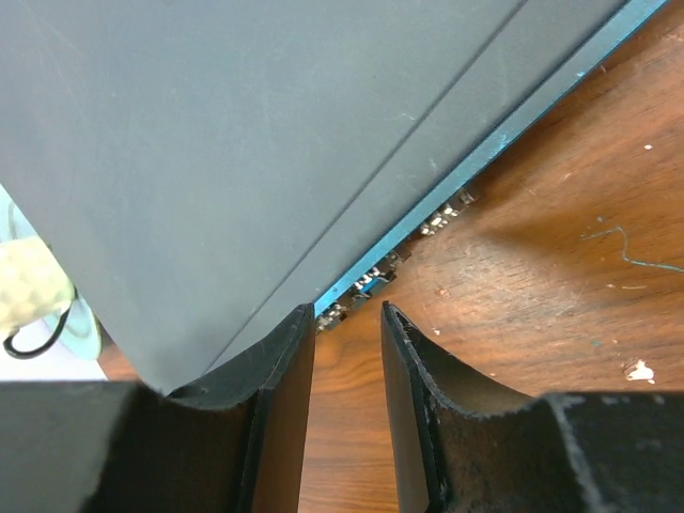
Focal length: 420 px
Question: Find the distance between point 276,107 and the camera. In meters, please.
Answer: 0.145 m

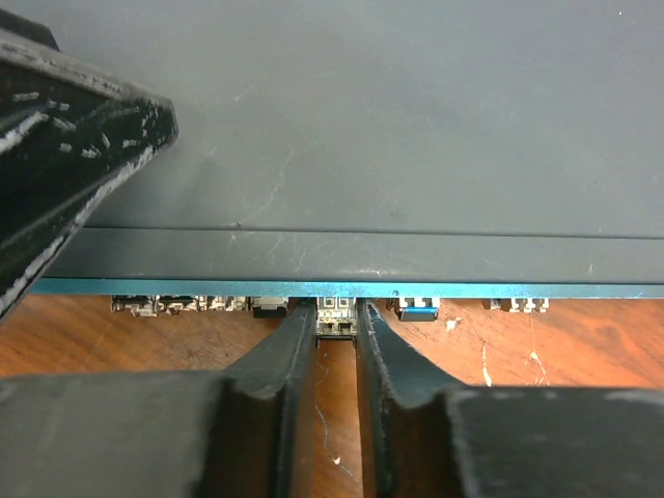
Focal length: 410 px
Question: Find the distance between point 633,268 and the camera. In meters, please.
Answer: 0.137 m

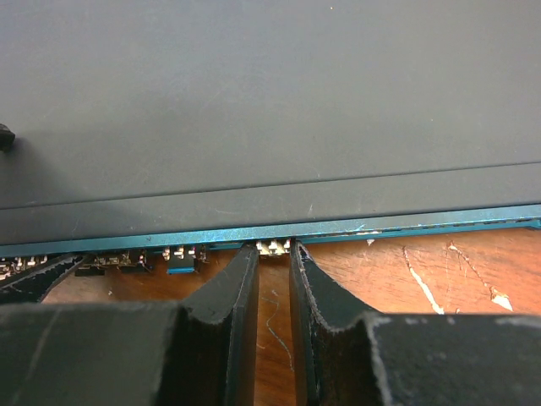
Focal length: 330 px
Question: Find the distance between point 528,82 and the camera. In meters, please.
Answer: 0.145 m

